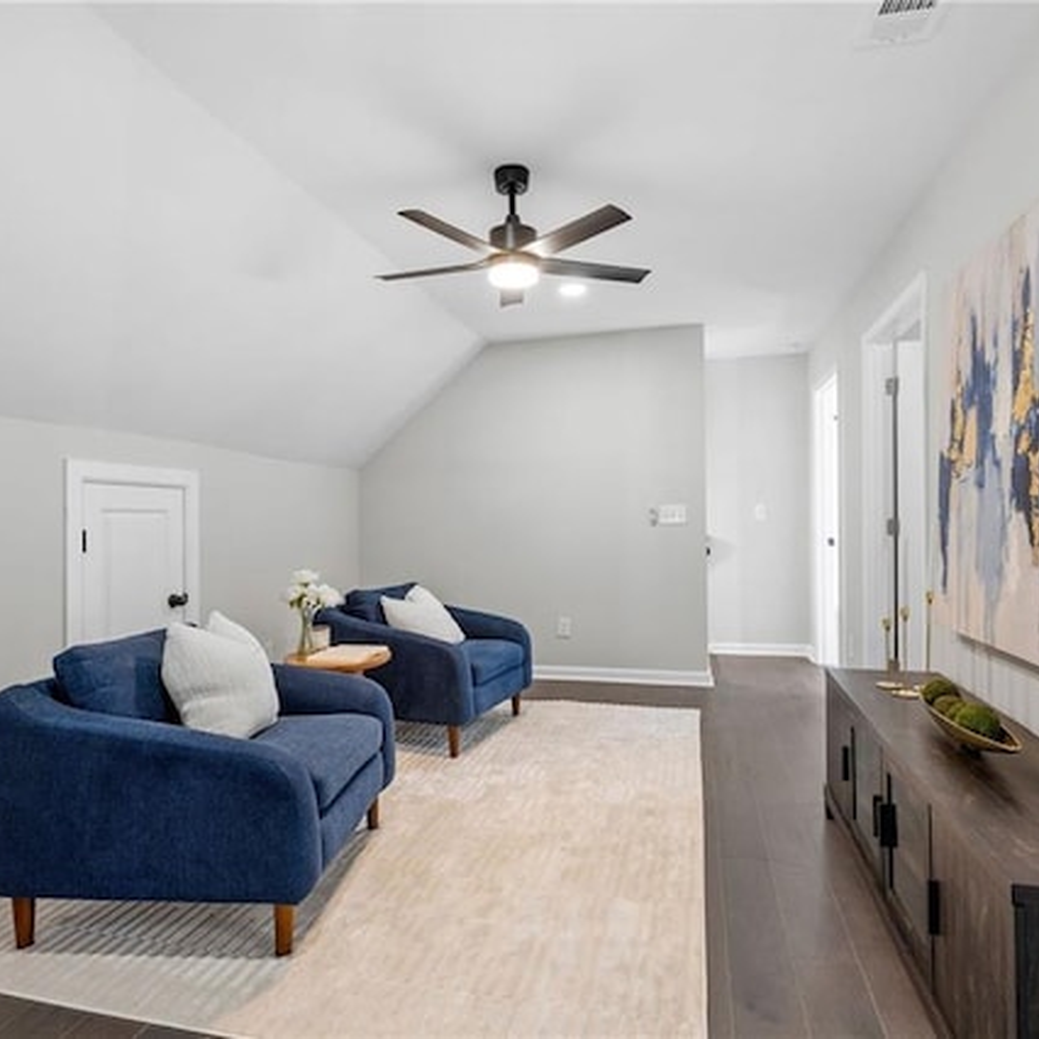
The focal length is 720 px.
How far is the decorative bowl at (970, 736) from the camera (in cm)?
178.3
